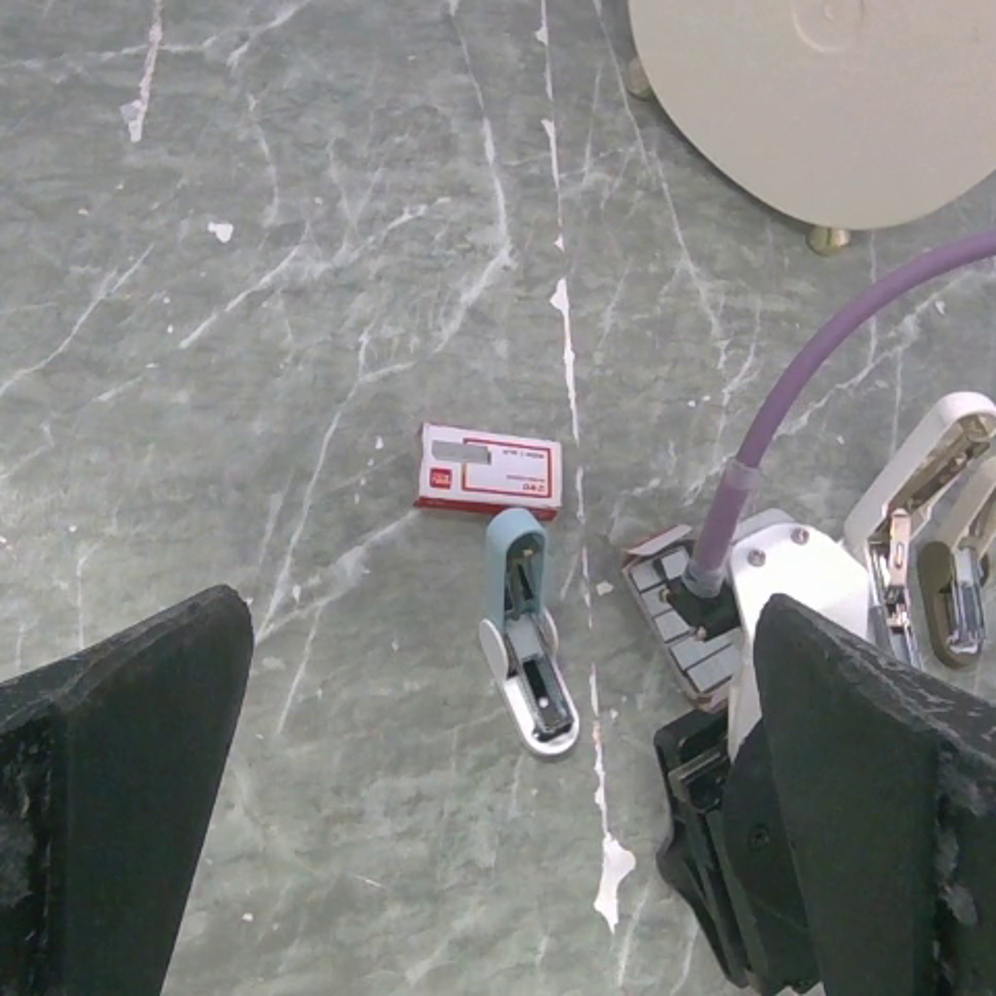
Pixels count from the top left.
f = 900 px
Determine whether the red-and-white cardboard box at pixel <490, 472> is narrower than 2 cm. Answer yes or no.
no
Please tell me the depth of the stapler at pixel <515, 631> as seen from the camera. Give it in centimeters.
39.3
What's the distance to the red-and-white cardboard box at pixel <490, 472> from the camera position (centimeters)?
42.4
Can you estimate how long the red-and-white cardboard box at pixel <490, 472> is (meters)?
0.067
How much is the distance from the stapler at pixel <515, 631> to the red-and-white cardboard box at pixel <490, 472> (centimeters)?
7.8
